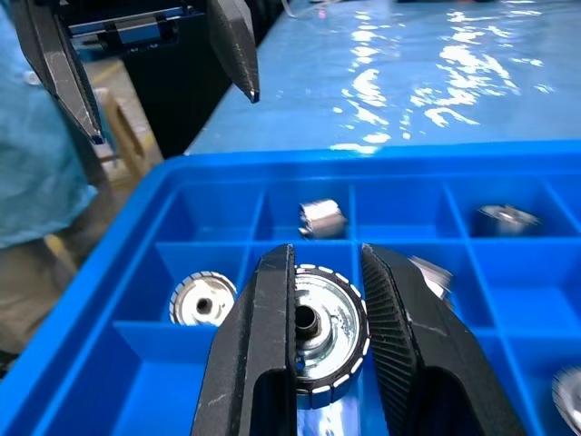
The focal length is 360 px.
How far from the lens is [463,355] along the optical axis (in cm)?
6.1

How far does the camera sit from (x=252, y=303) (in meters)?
0.072

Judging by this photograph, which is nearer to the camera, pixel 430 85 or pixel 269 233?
pixel 269 233

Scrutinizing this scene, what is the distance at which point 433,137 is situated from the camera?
0.316m

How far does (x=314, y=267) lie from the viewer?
0.357 ft

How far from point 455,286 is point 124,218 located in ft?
0.557

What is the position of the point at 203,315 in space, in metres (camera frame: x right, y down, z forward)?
(-0.037, 0.045, 0.166)

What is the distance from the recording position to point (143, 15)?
15.9 centimetres

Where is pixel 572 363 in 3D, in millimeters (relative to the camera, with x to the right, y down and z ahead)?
(110, 55, 134)

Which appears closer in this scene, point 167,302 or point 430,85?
point 167,302

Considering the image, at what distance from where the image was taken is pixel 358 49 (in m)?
0.524

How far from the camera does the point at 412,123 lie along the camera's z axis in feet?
1.114

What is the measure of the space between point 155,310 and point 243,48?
132 mm

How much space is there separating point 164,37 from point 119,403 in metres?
0.166

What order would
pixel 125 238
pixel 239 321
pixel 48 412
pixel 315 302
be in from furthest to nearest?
pixel 125 238 → pixel 48 412 → pixel 315 302 → pixel 239 321

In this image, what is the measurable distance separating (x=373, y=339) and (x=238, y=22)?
0.417 feet

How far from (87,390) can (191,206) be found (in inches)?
4.46

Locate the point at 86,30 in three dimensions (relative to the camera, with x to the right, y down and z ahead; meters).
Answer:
(-0.085, -0.081, 0.152)

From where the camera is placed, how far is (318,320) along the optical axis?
0.094 m

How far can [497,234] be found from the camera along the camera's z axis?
186 millimetres

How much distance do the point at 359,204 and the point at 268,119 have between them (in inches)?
8.06

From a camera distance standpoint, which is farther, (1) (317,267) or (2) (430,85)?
(2) (430,85)

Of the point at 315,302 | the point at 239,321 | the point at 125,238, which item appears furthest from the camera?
the point at 125,238
